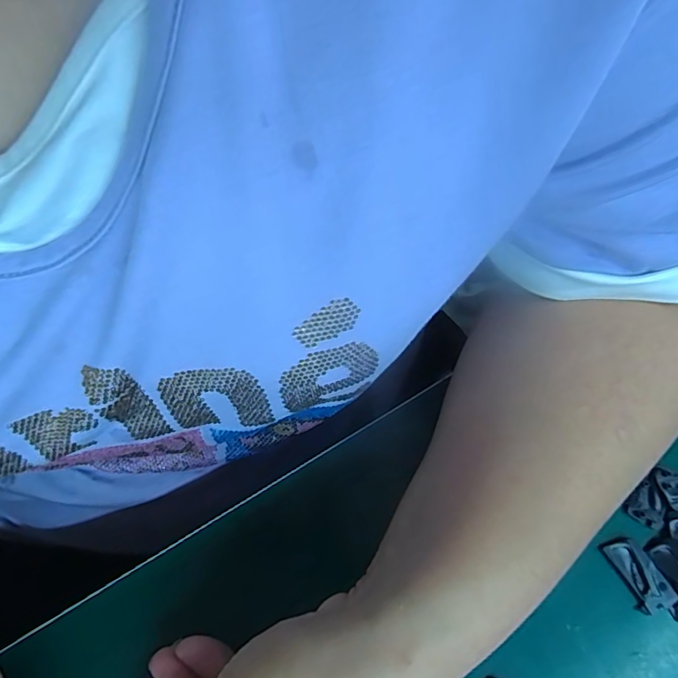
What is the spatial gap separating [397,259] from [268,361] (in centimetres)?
5.9

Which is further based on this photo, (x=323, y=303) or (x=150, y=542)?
(x=150, y=542)

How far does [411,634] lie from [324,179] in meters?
0.142

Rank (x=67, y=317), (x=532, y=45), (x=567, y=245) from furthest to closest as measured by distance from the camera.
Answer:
(x=567, y=245) > (x=67, y=317) > (x=532, y=45)

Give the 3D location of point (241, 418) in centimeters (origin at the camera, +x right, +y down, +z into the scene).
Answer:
(-4.3, 3.5, 20.8)

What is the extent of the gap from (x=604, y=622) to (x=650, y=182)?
0.643ft

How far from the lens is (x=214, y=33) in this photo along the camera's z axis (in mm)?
117

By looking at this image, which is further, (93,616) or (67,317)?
(93,616)

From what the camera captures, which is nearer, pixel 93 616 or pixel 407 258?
pixel 407 258

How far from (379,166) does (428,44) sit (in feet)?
0.102

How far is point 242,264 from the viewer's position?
153 millimetres

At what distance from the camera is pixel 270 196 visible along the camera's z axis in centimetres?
14.3

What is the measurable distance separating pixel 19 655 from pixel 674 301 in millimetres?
311

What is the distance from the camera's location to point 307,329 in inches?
6.77

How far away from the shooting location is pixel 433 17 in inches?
4.76

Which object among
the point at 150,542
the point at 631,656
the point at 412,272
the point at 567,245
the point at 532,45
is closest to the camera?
the point at 532,45

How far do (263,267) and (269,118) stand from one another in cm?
4.3

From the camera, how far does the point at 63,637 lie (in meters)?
0.205

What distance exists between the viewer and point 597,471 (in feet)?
0.604

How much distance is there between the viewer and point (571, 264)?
7.77 inches

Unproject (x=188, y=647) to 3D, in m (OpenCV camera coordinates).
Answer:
(-0.065, 0.132, 0.198)

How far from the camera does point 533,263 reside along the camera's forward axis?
205 millimetres

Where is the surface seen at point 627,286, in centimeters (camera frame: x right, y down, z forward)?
(11.5, -2.0, 19.8)
